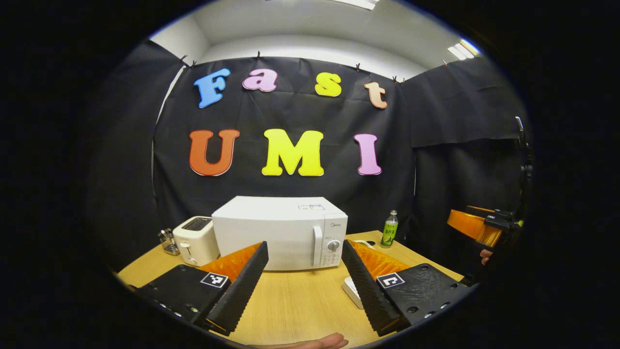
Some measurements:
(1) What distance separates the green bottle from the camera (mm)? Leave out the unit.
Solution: 569
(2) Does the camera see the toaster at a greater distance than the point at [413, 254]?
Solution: no
